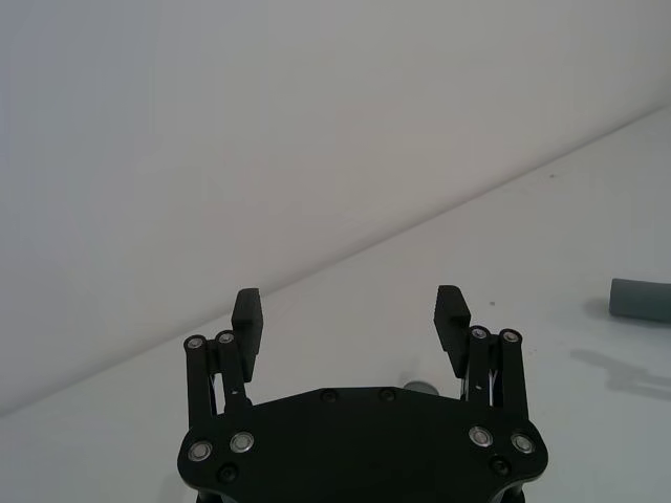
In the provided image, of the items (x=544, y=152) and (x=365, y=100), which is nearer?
(x=365, y=100)

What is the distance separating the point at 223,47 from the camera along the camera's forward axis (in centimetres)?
30.5

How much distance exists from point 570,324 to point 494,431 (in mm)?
258

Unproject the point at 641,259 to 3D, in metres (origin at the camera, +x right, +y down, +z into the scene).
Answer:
(0.278, 0.006, 0.370)

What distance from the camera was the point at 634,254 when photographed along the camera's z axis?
378 millimetres

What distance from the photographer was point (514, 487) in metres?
0.087

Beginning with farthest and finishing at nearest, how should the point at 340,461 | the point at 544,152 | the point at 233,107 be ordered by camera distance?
the point at 544,152 → the point at 233,107 → the point at 340,461

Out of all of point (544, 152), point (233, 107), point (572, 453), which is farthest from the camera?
point (544, 152)

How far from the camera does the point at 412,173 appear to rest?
47.4 cm

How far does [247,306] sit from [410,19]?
35.2 centimetres

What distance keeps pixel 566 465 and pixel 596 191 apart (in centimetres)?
38.1

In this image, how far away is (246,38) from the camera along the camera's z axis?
0.312 m

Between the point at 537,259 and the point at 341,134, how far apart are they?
21.9 cm

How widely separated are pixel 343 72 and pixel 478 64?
7.53 inches

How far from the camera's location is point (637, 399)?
253mm

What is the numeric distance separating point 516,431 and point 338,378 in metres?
0.205

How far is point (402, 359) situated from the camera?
0.301 metres

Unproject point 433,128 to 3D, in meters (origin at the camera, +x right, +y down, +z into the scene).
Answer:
(0.112, -0.141, 0.464)

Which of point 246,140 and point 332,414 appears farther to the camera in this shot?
point 246,140

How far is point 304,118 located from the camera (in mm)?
367

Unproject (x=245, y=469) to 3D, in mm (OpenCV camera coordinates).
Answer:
(-19, 46, 87)

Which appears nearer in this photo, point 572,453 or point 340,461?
point 340,461

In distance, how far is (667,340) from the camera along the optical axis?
0.290 meters
